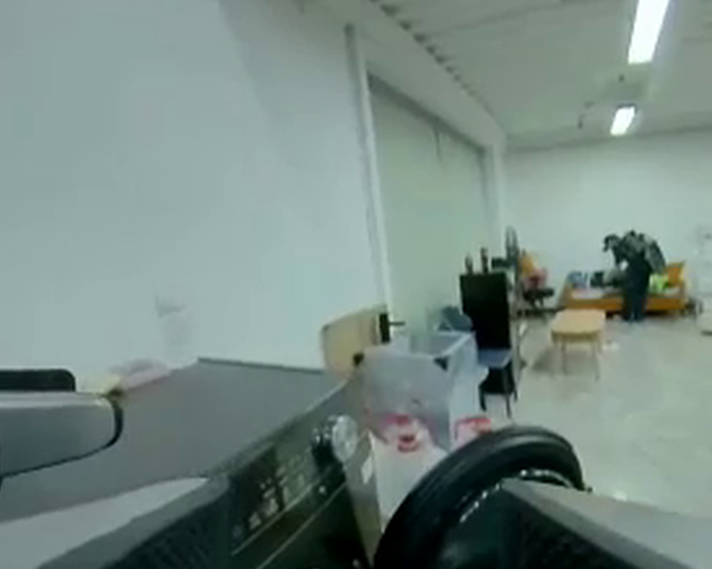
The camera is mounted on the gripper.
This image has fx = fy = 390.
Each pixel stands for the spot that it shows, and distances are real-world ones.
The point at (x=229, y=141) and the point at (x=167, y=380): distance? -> 1.04 meters
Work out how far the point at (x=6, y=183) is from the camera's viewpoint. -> 0.78 meters
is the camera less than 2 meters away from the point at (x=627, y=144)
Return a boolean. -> false
